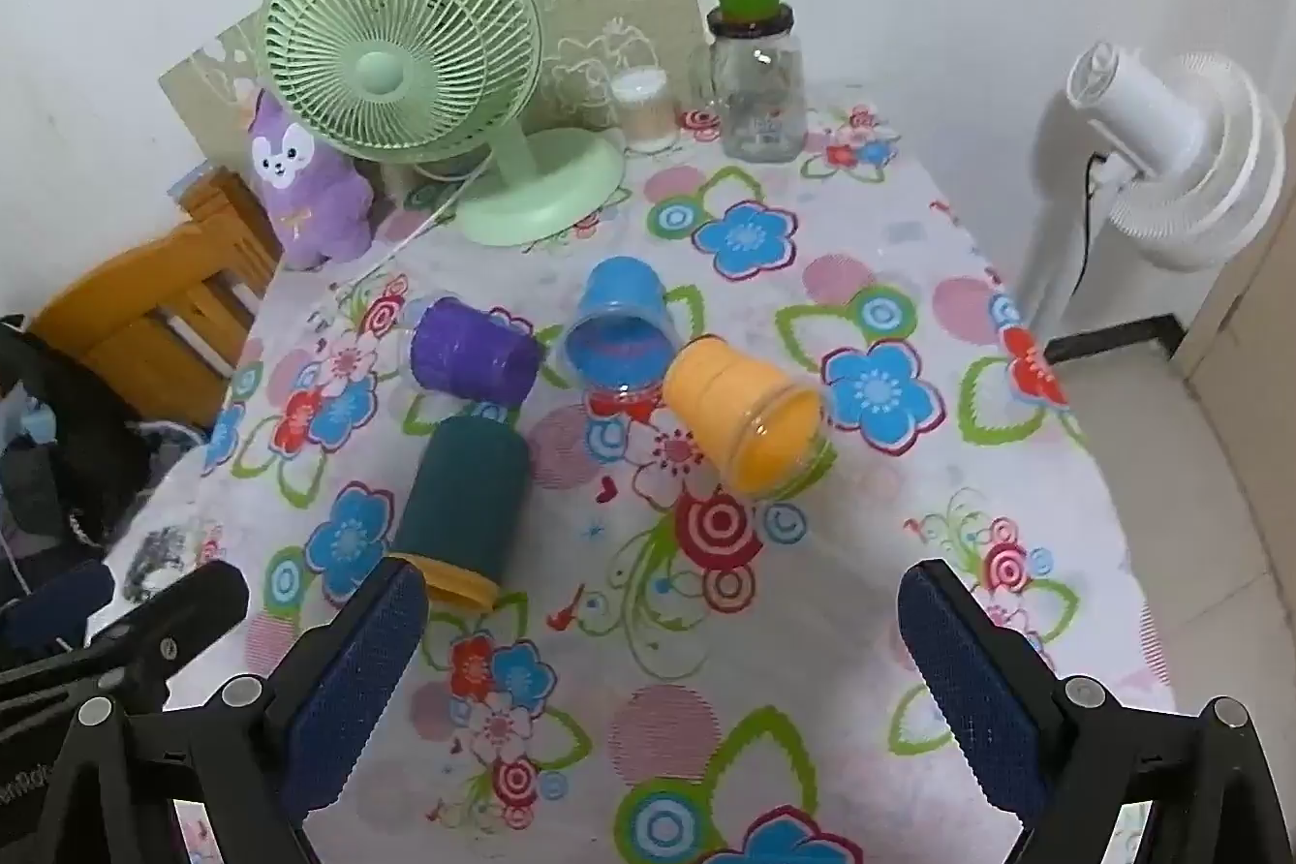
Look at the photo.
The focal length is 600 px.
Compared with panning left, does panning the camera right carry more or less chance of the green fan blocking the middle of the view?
less

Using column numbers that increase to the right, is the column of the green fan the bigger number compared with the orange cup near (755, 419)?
no

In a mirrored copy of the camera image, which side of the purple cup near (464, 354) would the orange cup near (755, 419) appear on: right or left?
left

